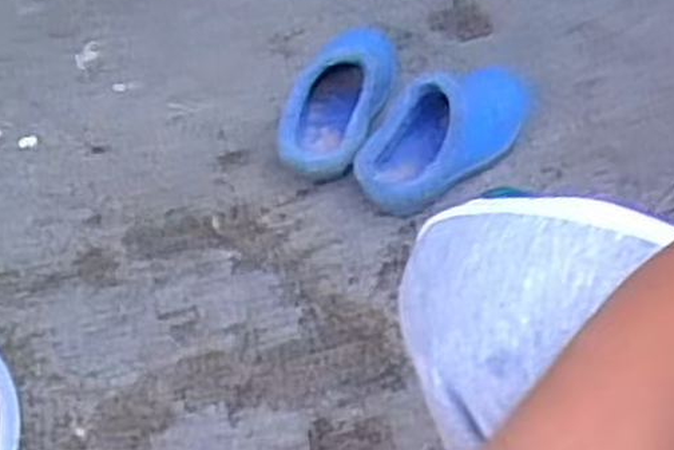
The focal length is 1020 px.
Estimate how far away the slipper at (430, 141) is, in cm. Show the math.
Opposite edges: (359, 185), (522, 80)
Real span parallel to the image plane ≈ 20.7 cm
Span in the image = √((522 − 359)² + (185 − 80)²) = 194 px
Depth = focal length × real span ÷ span in the image = 1020 × 20.7 ÷ 194 = 108.8 cm
